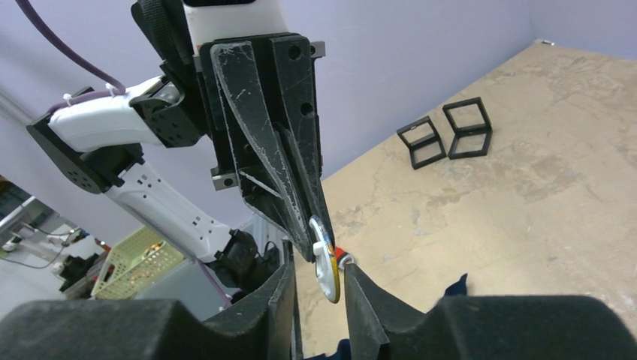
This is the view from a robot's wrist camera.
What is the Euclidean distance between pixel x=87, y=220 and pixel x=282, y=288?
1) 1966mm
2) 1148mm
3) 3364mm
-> 2
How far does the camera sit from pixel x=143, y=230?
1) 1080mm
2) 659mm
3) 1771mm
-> 1
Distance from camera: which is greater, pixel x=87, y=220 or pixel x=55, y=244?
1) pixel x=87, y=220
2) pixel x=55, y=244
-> 2
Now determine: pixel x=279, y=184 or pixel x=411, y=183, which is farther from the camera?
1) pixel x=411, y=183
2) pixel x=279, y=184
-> 1
